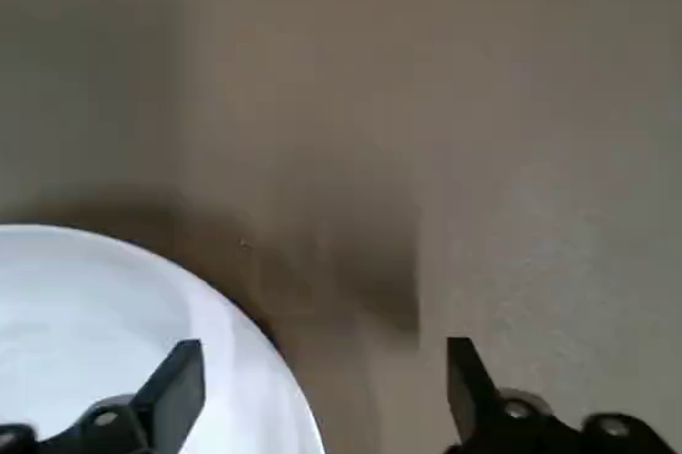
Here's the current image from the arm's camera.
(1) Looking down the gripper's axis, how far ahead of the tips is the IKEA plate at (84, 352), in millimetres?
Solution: Roughly 6 mm ahead of the tips.
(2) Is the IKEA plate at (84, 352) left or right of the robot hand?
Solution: I'm going with left.
